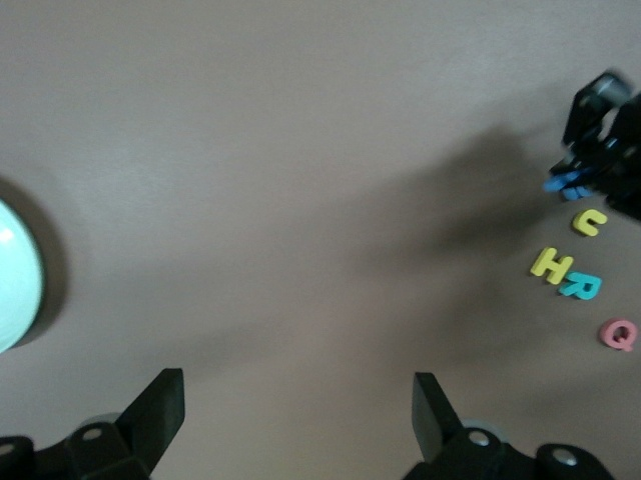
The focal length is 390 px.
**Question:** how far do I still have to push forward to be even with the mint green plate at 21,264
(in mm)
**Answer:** 230 millimeters.

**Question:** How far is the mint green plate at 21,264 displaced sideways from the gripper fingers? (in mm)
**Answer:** Left by 298 millimeters.

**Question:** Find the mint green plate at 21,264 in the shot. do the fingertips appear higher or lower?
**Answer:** Lower.

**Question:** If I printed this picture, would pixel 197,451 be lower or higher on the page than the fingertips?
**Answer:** Lower.

